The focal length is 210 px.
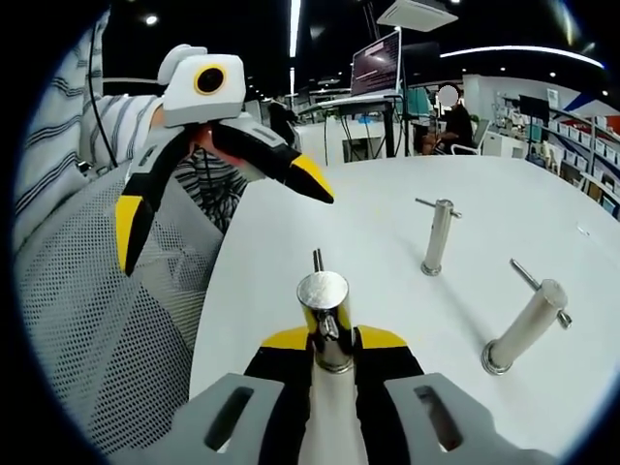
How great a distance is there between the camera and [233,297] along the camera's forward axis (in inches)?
6.26

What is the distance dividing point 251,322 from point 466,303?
16.2cm

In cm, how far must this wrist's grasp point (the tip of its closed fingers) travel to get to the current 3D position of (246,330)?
6.0

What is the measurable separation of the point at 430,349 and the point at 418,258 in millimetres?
90

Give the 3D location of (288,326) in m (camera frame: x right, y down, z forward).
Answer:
(-0.024, 0.062, 0.132)

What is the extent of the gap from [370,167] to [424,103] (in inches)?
59.00

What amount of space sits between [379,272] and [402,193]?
0.590 ft

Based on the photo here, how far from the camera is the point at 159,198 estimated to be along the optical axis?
0.368ft

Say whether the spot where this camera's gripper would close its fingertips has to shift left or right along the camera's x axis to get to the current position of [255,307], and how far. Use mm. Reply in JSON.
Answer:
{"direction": "left", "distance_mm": 57}

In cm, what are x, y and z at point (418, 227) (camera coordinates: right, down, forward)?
(10.8, -1.1, 21.5)

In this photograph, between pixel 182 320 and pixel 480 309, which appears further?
pixel 182 320

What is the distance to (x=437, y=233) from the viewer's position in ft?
0.436

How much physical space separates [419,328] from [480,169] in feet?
1.695

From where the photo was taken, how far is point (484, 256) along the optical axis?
15.7 cm

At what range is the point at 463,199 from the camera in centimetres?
26.4

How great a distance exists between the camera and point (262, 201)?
34.0 cm

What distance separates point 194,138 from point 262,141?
7.0 centimetres

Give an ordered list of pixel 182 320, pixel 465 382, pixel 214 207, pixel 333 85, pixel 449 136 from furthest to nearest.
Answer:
pixel 333 85 > pixel 449 136 > pixel 214 207 > pixel 182 320 > pixel 465 382

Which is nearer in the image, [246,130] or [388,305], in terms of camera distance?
[388,305]

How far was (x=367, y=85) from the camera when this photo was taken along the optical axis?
0.582 meters

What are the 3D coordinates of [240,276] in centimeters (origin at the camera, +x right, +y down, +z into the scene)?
(-7.8, 3.8, 18.2)

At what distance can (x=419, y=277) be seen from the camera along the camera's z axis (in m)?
0.153

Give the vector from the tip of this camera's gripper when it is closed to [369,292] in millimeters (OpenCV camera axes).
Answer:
(31, -20, 24)

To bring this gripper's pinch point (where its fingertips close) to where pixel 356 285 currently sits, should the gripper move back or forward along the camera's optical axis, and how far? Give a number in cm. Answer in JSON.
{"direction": "forward", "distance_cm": 3.2}

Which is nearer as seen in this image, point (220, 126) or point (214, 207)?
point (220, 126)

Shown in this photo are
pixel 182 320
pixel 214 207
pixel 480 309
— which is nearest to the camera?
pixel 480 309

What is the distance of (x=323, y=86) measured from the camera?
4173mm
